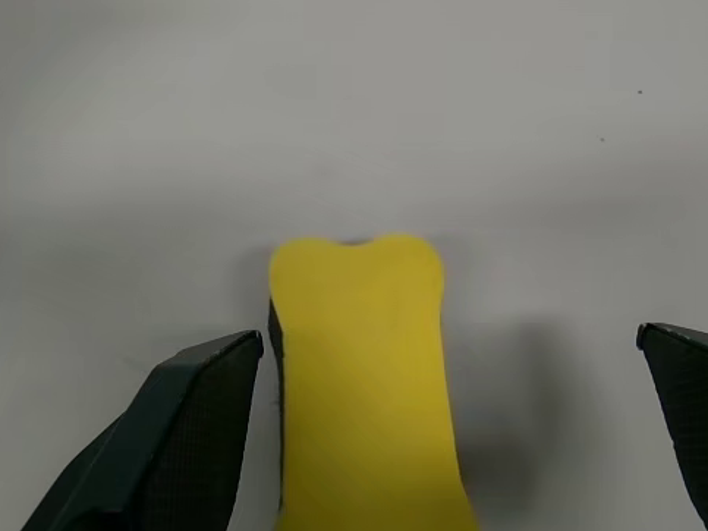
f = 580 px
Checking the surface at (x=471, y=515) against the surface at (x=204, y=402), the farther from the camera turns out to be the surface at (x=471, y=515).
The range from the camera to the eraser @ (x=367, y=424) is 0.105 m.
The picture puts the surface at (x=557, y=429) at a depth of 0.113 m.
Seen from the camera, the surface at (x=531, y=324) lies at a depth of 0.125 m.
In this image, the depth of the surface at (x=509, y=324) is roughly 0.124 m.
